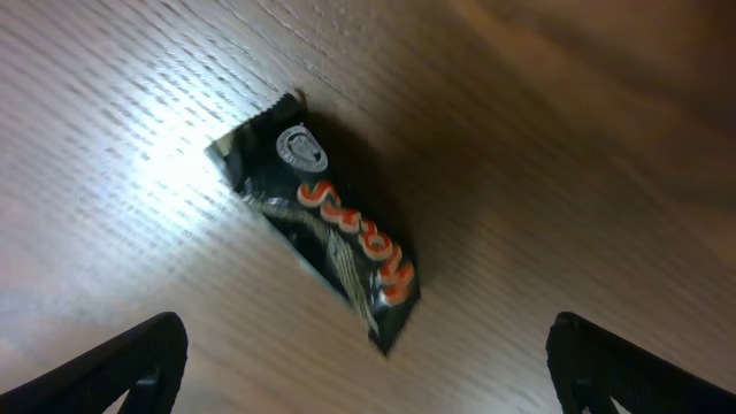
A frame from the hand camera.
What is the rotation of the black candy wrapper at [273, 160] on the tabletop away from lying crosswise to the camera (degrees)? 51 degrees
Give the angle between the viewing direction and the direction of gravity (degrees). 24 degrees
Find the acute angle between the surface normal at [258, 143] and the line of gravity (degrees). 53 degrees
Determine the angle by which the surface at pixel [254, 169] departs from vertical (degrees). 58 degrees
